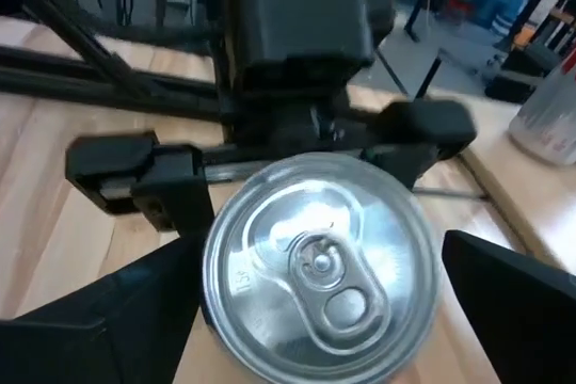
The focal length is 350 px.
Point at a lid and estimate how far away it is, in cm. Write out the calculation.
Position in the image: (321, 262)
Opposite edges: (204, 268), (437, 268)
Size in the image = 437 - 204 = 233 px
Real size ≈ 5.5 cm
Depth = focal length * real size / size in the image = 350 * 5.5 / 233 = 8.3 cm
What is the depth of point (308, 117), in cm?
15.3
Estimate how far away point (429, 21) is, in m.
4.498
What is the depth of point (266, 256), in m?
0.081
